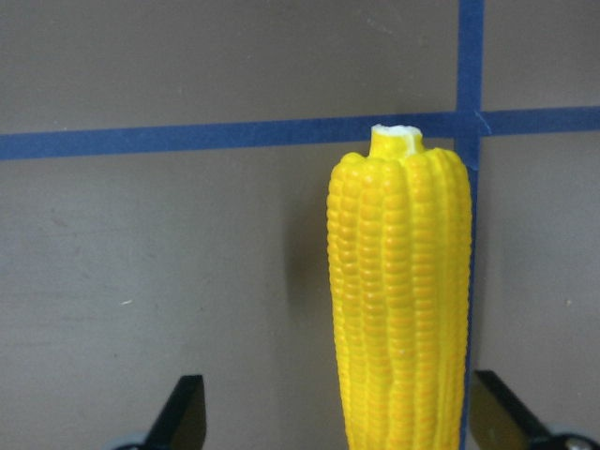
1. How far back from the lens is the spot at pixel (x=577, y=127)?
178 mm
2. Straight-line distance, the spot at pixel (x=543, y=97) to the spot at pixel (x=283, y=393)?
168 mm
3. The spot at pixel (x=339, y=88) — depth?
172 mm
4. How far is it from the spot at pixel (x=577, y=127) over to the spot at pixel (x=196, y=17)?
159 mm
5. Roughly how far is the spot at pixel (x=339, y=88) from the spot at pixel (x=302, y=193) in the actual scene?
44 mm
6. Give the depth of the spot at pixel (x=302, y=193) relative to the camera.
180 mm
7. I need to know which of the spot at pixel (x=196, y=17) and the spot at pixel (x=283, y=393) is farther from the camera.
The spot at pixel (x=283, y=393)
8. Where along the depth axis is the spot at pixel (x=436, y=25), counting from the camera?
168 mm
